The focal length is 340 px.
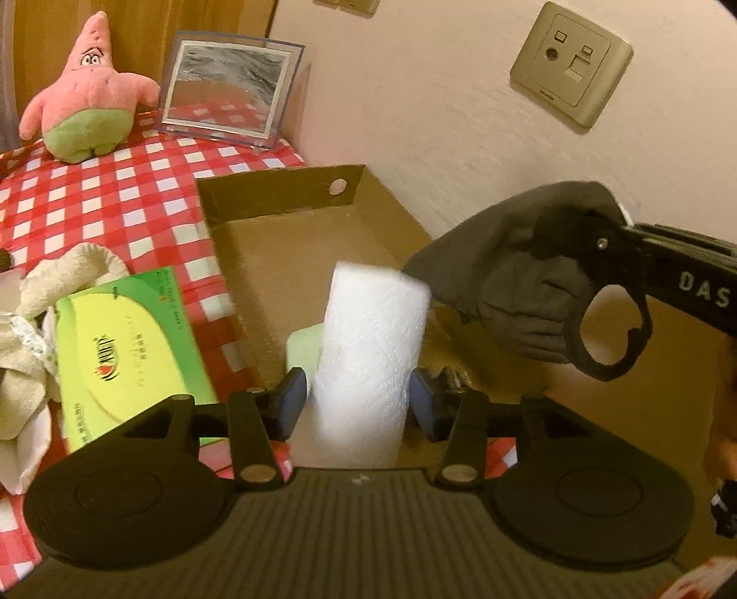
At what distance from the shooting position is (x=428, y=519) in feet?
0.157

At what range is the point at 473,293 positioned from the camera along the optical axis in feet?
0.599

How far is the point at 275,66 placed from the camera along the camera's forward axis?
1.373 feet

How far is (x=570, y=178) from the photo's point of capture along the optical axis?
223 mm

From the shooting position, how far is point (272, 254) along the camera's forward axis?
1.167 ft

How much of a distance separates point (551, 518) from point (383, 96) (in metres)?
0.414

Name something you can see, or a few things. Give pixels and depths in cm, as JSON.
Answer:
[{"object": "open cardboard box", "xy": [276, 198], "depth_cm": 38.0}, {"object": "red checked tablecloth", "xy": [114, 184], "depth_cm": 35.7}, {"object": "mask", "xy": [521, 300], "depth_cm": 16.5}, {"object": "green tissue box", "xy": [128, 341], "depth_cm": 16.7}, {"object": "white paper towel roll", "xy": [369, 350], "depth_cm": 13.7}]

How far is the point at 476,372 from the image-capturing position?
325 millimetres

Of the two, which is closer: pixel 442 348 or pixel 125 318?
pixel 125 318

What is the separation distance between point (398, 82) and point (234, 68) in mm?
264

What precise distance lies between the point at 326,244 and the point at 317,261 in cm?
3.1

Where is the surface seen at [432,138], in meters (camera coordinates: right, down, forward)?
(0.075, -0.157, 0.323)

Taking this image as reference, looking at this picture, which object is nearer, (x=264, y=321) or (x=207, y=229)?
(x=207, y=229)

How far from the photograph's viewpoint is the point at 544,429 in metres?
0.070

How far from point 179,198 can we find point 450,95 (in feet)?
1.090

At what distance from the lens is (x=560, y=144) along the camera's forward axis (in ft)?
0.723

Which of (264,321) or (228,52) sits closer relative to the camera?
(264,321)

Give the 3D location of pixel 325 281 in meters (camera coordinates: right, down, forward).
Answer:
(-0.034, -0.010, 0.353)
